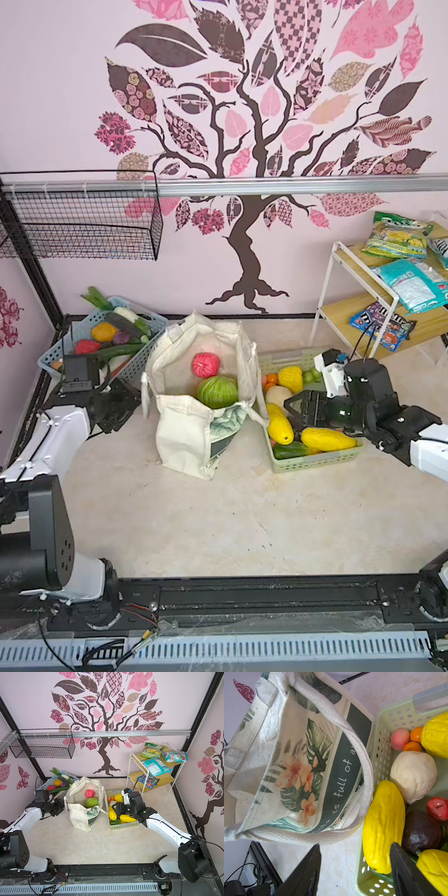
Q: How far does the camera sit from the green basket seen at (399, 714)? Measure in centimetres. Use a full sentence.
A: The picture puts the green basket seen at (399, 714) at a depth of 23.0 cm.
Q: Give the horizontal offset in the image from the fingertips to the green basket seen at (399, 714). Measure in centimetres. Use a full sentence.
A: The left/right displacement of the green basket seen at (399, 714) relative to the tool tip is 8.5 cm to the right.
Q: In the tool frame, what's the up-or-down component of the offset to the green basket seen at (399, 714) from the tool axis? Measure in centimetres. Use a full sentence.
A: On the wrist cam picture, the green basket seen at (399, 714) is away from where the fingers aim, vertically, by 8.2 cm up.
